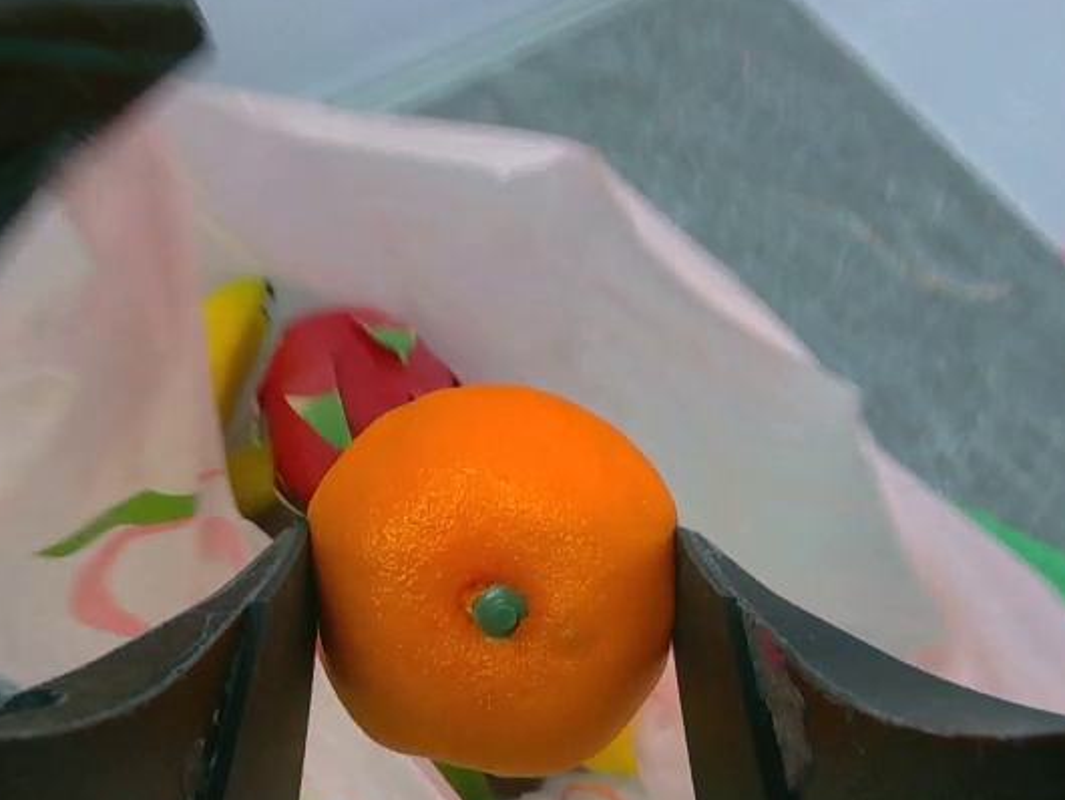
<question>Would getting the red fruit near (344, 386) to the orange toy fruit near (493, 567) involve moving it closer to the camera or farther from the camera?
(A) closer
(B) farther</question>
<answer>(A) closer</answer>
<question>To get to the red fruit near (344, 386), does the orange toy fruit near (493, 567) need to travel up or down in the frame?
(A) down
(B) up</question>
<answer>(B) up</answer>
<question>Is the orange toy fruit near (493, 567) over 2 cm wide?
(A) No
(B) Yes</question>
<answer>(B) Yes</answer>
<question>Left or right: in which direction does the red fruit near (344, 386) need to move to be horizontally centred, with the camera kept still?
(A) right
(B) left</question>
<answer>(A) right</answer>
